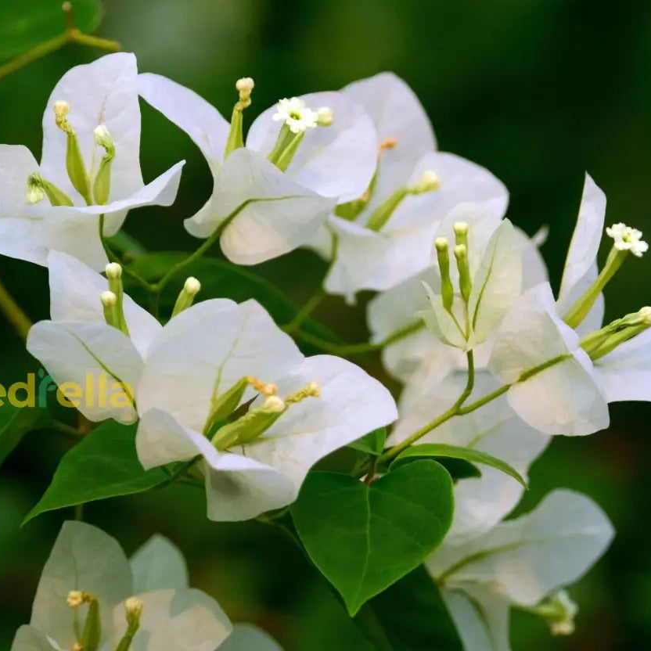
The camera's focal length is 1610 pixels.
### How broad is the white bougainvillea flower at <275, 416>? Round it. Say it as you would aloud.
four centimetres

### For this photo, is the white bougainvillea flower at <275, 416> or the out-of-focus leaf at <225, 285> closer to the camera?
the white bougainvillea flower

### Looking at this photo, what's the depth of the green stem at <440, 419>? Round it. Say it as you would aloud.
twenty-six centimetres

